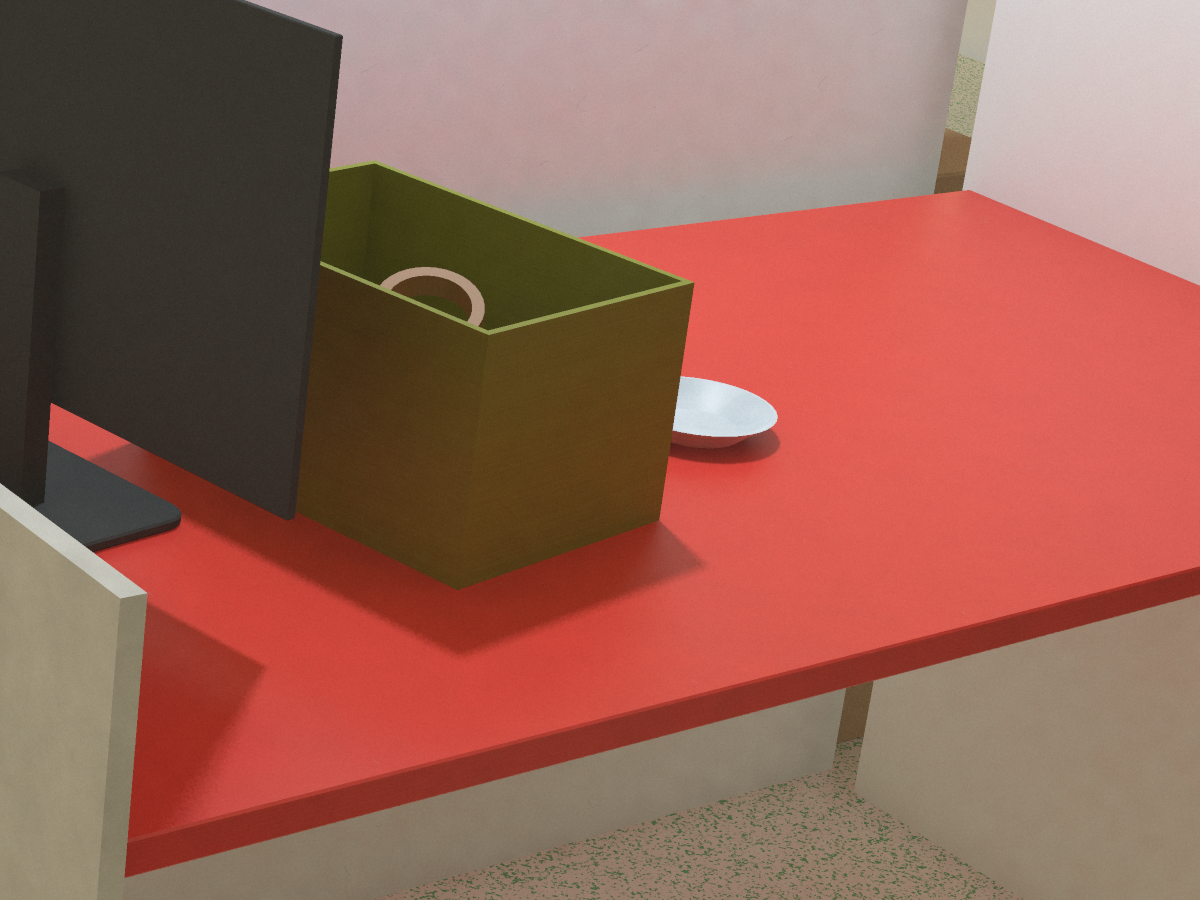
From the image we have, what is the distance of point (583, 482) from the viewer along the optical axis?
8.184 feet

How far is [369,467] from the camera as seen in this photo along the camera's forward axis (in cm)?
244.6

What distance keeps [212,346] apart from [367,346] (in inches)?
7.31

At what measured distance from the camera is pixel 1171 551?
268.9cm

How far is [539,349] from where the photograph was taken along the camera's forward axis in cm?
238.6

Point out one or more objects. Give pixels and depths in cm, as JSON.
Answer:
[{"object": "monitor", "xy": [159, 247], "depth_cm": 228.5}]

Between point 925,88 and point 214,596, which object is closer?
point 214,596

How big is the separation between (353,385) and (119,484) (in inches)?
8.80

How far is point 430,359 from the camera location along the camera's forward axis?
237.6 cm

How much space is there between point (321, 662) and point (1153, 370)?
1.236m

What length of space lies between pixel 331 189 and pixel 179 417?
17.61 inches

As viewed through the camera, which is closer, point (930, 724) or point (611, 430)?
point (611, 430)

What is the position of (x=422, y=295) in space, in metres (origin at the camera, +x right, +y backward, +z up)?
(-0.162, -2.722, 0.141)

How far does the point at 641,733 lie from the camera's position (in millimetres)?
2260

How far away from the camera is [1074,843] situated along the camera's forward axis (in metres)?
3.757

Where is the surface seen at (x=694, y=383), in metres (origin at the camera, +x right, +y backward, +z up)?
(0.091, -2.878, 0.064)

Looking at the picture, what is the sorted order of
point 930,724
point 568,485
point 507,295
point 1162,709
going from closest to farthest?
1. point 568,485
2. point 507,295
3. point 1162,709
4. point 930,724

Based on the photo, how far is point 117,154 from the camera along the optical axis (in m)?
2.295
